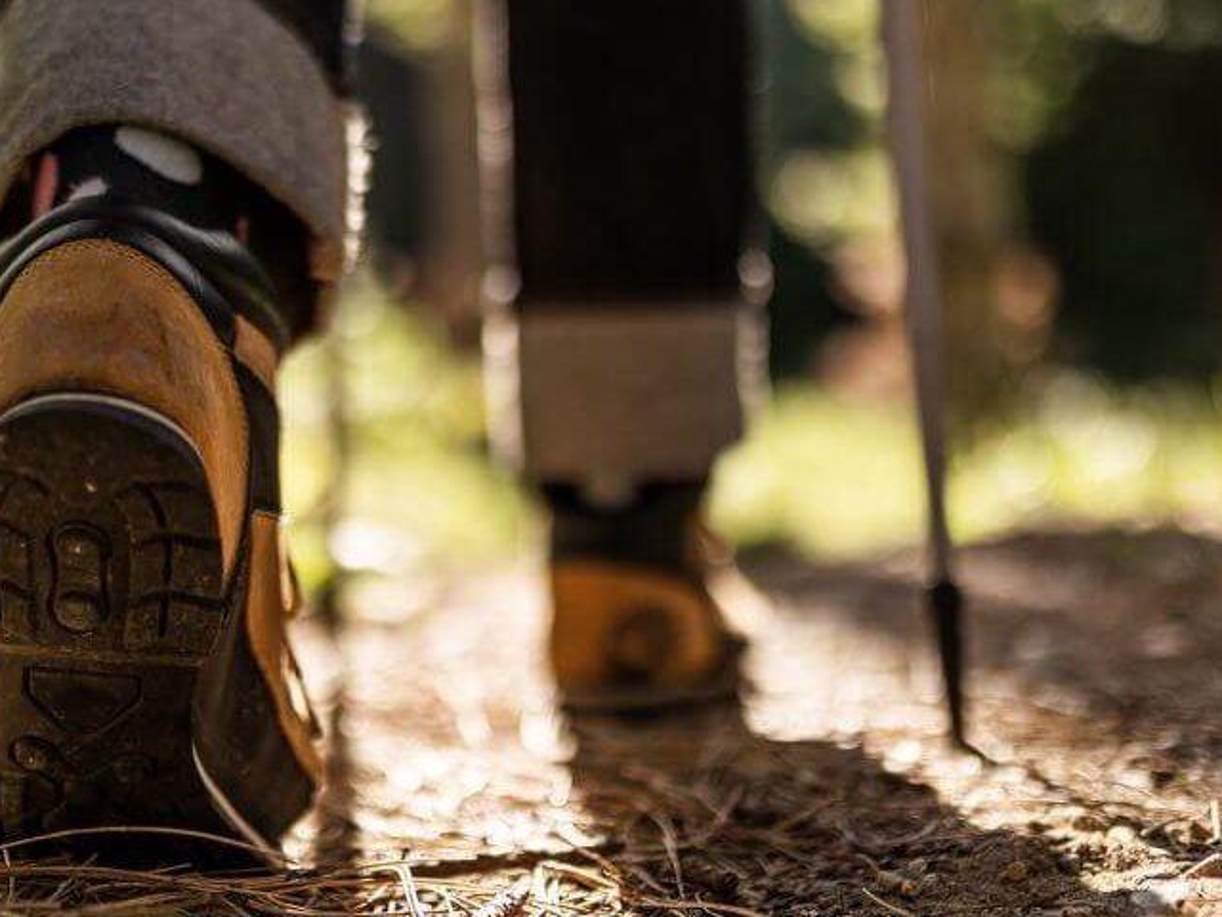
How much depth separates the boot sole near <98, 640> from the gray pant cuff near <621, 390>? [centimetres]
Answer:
39 centimeters
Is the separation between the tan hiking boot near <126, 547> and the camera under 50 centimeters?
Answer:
No
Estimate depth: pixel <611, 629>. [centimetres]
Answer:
114 centimeters
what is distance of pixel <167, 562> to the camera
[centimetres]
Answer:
74 centimeters
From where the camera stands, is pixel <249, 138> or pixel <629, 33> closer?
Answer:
Pixel <249, 138>
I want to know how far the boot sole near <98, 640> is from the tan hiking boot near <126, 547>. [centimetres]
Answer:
3 centimeters
